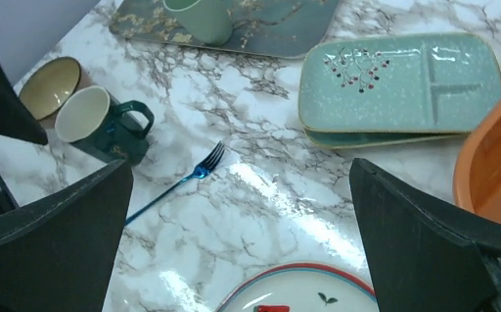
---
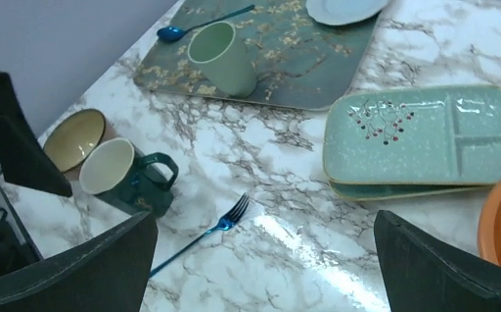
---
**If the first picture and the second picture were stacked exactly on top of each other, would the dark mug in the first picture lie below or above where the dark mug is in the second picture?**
above

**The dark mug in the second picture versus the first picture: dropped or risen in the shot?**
dropped

